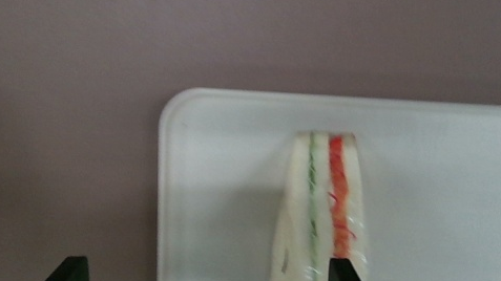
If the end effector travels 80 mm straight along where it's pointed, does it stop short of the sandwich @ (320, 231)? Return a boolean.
True
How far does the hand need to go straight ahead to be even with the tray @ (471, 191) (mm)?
177
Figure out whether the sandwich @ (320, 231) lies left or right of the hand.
right
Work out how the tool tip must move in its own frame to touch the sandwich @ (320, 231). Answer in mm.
right by 70; down by 41; forward by 126
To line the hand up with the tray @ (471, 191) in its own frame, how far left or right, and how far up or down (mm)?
right by 207; down by 28
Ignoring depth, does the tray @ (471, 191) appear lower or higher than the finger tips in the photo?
Higher
